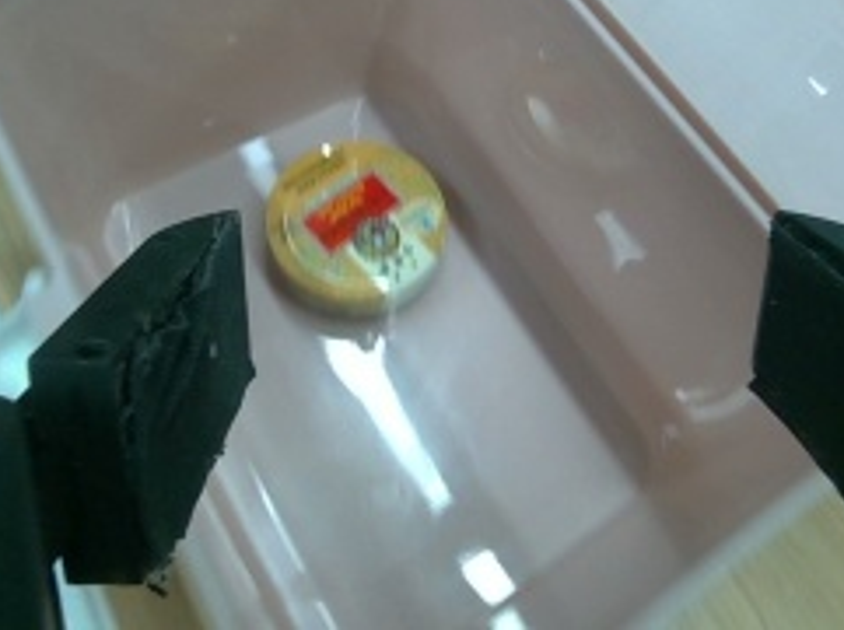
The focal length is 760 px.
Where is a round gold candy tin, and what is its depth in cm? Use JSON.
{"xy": [358, 215], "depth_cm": 30.1}
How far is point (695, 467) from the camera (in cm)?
28.6
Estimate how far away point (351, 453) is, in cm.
27.7
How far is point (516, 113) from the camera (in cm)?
27.9
